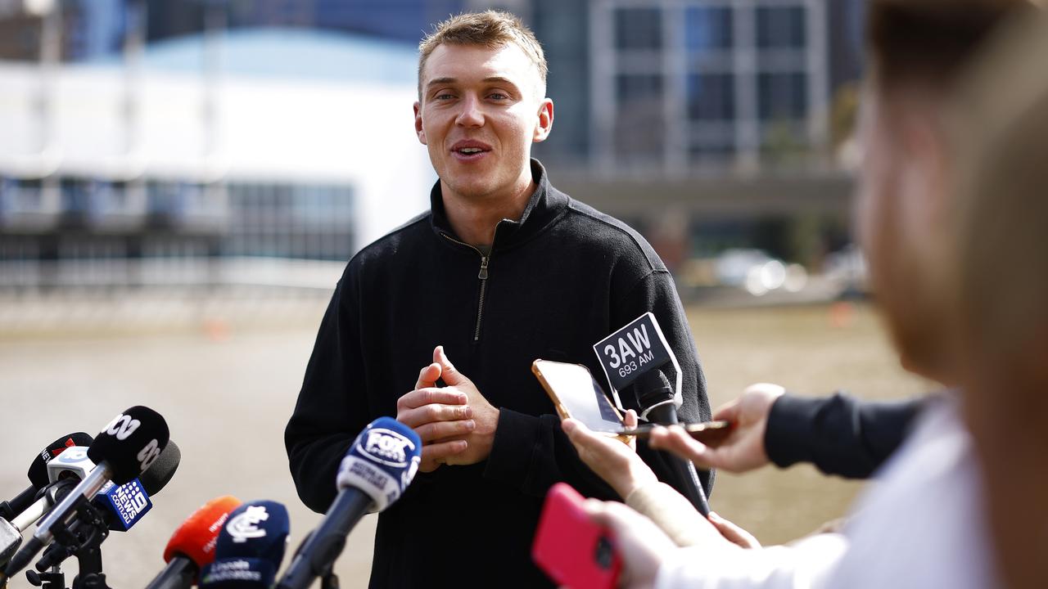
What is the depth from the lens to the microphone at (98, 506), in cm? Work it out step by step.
Edge pixels: (170, 440), (82, 588)
True span across the view ~ 37.1 cm
Span in the image = sqrt((170 - 82)**2 + (588 - 440)**2) = 172 px
Focal length ~ 1040 px
Depth = focal length * true span / span in the image = 1040 * 37.1 / 172 = 224.3 cm
